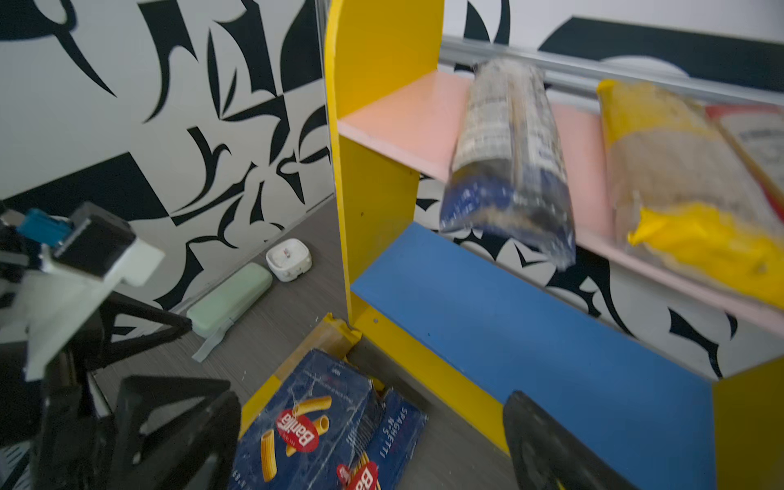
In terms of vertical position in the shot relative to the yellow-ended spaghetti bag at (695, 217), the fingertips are further down.
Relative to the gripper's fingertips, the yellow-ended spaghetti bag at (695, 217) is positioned 6.5 inches to the right, 1.5 inches up and 2.6 inches forward.
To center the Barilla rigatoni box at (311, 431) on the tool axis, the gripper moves 3.2 inches to the left and 11.1 inches down.
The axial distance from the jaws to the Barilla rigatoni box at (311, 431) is 6.4 inches.
